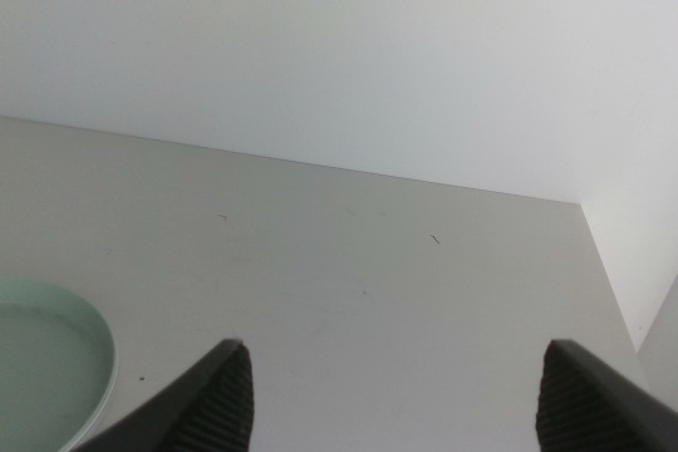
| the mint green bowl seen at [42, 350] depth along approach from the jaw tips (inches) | 9.6 |
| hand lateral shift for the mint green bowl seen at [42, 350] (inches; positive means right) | -9.4 |
